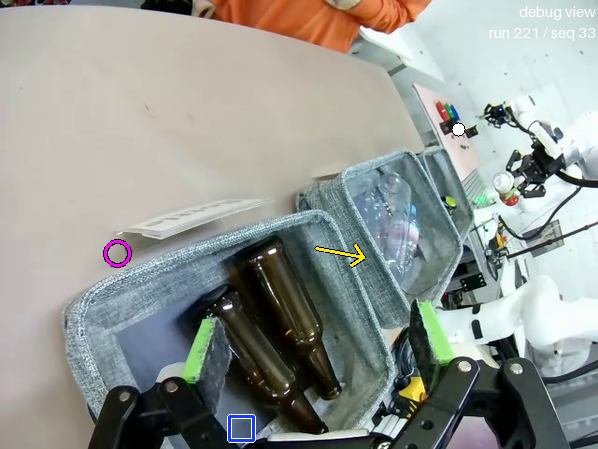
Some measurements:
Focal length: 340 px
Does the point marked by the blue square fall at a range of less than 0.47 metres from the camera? yes
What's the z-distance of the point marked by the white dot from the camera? about 2.032 metres
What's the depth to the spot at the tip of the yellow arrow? about 0.397 metres
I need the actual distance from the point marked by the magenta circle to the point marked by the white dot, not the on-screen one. about 2.255 metres
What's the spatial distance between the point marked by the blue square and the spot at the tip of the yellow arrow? about 0.235 metres
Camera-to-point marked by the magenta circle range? about 0.266 metres
